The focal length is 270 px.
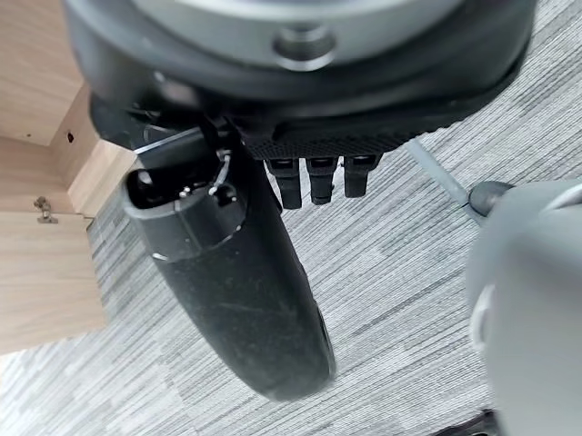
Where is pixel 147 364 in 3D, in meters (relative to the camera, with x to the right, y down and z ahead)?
(-0.443, 0.434, 0.870)

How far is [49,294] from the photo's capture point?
0.834 meters

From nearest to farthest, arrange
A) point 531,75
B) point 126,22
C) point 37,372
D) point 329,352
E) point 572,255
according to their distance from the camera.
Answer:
point 126,22, point 329,352, point 572,255, point 531,75, point 37,372

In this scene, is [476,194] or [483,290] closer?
[483,290]

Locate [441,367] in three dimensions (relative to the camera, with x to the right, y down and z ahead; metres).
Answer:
(0.289, 0.266, 0.520)

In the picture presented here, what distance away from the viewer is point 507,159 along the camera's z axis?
47.5 centimetres

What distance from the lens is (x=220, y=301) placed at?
6.6cm

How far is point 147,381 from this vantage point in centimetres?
87.0

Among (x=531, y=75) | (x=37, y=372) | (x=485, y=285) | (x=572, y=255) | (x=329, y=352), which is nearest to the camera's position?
(x=329, y=352)

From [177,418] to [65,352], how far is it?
1.889 feet

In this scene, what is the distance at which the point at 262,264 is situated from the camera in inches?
2.63

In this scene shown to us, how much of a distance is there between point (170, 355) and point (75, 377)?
515mm

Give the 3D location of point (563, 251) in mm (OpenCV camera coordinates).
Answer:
(153, 14, 152)

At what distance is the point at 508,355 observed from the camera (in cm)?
15.8

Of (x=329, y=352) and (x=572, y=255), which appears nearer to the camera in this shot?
(x=329, y=352)

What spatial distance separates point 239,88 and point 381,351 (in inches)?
24.39

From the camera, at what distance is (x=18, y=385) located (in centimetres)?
120.9

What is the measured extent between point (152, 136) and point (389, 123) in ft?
0.172

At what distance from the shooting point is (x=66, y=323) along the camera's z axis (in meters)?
0.843

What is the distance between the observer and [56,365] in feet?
3.514

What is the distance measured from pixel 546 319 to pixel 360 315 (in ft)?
1.509

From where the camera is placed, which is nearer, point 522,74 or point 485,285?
point 485,285

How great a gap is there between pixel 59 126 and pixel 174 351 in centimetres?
85.9
